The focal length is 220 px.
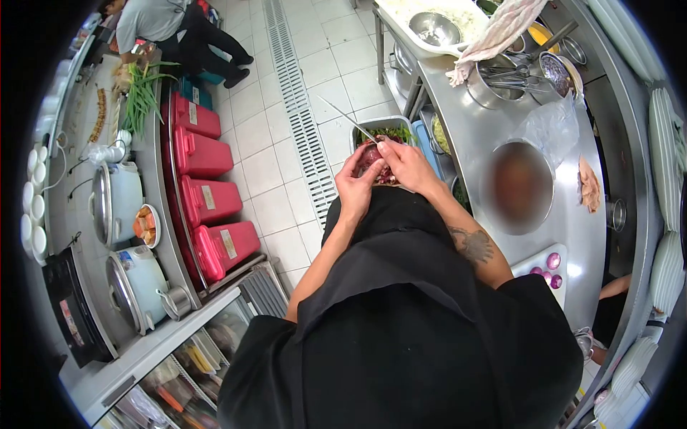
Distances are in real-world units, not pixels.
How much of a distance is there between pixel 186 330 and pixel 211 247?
1.584 ft

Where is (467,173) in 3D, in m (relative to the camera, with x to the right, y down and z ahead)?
(0.285, -0.125, 0.536)

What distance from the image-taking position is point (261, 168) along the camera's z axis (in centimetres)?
147.7

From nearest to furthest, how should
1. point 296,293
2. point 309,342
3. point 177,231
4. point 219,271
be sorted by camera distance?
1. point 309,342
2. point 296,293
3. point 177,231
4. point 219,271

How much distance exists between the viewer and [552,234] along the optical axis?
534 millimetres

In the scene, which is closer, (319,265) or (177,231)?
(319,265)

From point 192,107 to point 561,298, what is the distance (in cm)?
227.9

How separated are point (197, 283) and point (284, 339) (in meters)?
0.97

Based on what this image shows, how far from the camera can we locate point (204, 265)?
95.9 cm

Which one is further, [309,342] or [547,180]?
[547,180]

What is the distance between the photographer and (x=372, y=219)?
1.695ft

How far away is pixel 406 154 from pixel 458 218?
5.77 inches

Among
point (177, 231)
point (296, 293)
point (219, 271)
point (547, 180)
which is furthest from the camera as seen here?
point (219, 271)

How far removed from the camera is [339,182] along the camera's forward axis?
0.41 m

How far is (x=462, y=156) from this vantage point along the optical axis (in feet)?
1.74

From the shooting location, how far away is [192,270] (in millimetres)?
858

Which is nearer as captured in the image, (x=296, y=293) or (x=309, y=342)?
(x=309, y=342)

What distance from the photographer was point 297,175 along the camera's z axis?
56.76 inches

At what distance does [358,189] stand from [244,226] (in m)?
1.32

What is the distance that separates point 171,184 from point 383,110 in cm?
133.4

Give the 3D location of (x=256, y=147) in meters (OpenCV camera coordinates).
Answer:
(-0.771, -0.540, 1.445)

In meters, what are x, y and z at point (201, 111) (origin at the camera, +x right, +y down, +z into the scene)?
(-1.212, -0.826, 1.208)

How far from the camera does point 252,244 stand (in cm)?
139.5
